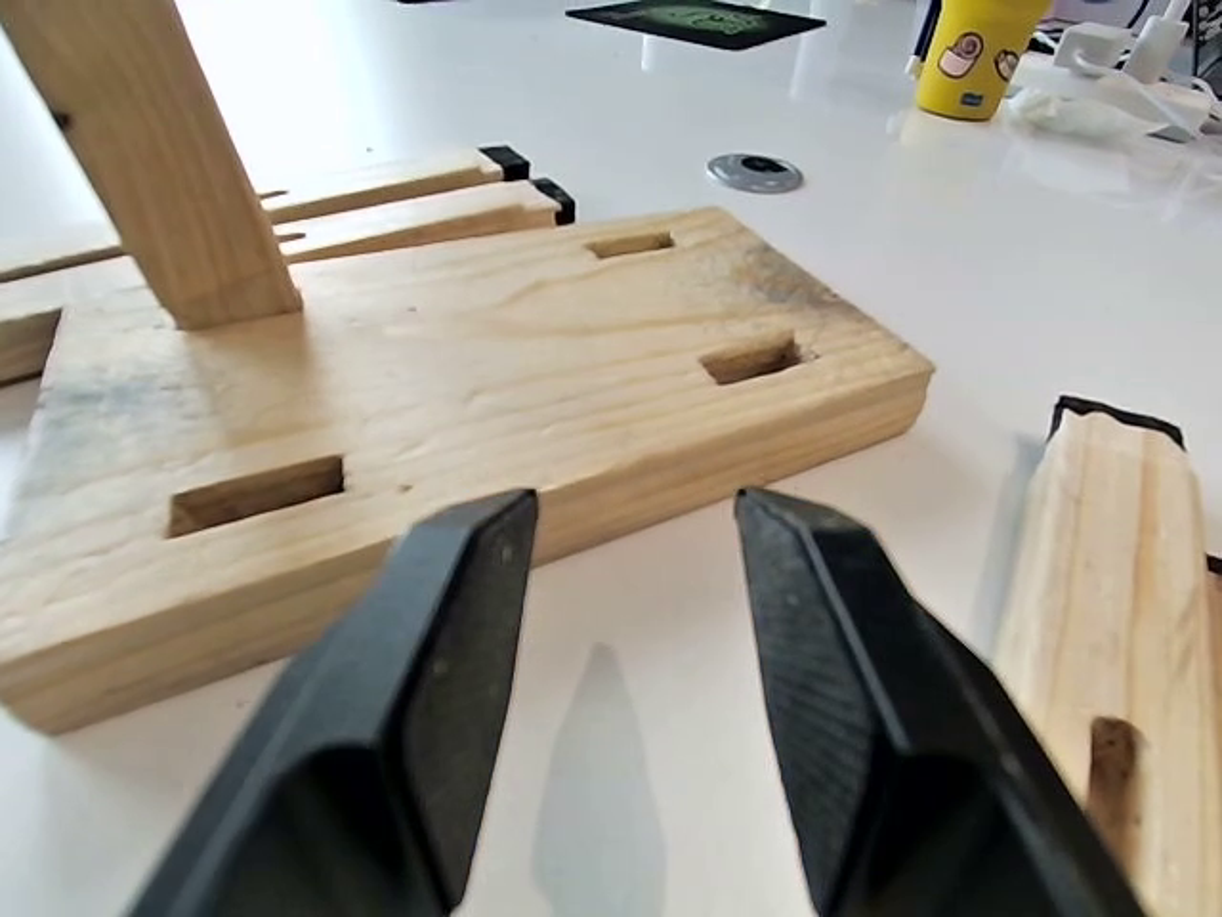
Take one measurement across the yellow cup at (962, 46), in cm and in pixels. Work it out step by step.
Physical span: about 6.3 cm
Endpoints: (932, 37), (1017, 65)
Span in the image = sqrt((1017 - 932)^2 + (65 - 37)^2) = 89 px
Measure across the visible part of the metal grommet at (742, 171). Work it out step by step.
Physical span: about 5.4 cm
Endpoints: (707, 166), (803, 180)
Span in the image = sqrt((803 - 707)^2 + (180 - 166)^2) = 97 px
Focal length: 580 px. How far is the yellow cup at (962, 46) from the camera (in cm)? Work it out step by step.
Depth = focal length * physical span / span in the image = 580 * 6.3 / 89 = 41.1 cm
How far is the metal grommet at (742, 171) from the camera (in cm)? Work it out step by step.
Depth = focal length * physical span / span in the image = 580 * 5.4 / 97 = 32.3 cm
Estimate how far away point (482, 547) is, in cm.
7.3
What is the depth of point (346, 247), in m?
0.22
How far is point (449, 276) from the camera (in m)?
0.19
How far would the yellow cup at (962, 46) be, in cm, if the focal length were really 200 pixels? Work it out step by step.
Depth = focal length * physical span / span in the image = 200 * 6.3 / 89 = 14.2 cm
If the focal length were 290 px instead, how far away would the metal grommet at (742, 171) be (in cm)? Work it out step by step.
Depth = focal length * physical span / span in the image = 290 * 5.4 / 97 = 16.1 cm
